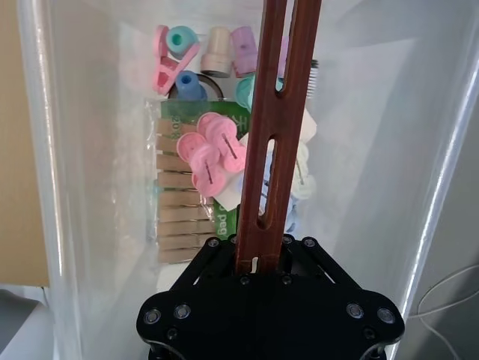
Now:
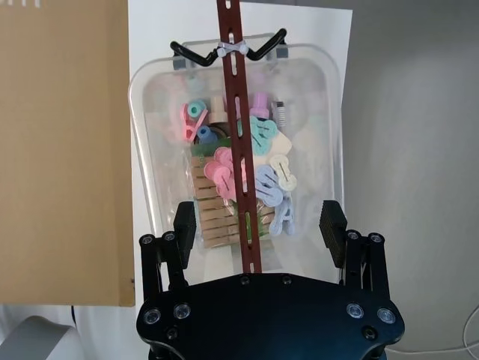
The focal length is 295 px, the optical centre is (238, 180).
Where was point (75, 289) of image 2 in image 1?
[40, 272]
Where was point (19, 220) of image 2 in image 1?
out of view
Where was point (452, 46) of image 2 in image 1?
out of view
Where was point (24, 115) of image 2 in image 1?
out of view
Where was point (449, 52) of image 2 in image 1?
out of view
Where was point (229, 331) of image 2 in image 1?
on the gripper
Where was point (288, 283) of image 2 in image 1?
on the gripper
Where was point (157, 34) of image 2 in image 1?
out of view
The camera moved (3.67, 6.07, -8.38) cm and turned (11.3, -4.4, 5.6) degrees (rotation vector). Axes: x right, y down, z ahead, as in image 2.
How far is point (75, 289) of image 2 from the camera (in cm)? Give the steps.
Match in image 1: (40, 272)
Lens distortion: small
With the camera's turn undone = (40, 272) rotated by (-11.3, 4.4, -5.6) degrees = (68, 354)
Shift in y = 354 - 289 = 65 px
Pixels from centre = 354 - 180 = 174 px
Depth = (focal length * move down - pixels from centre * move ahead) / shift = (295 * 6.07 - 174 * (-8.38)) / 65 = (1790.65 - (-1458.12)) / 65 = 3248.77 / 65 = 50.0 cm
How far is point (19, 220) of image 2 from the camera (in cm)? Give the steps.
Match in image 1: out of view, so can't triangulate
Depth by eye ~ 47.1 cm
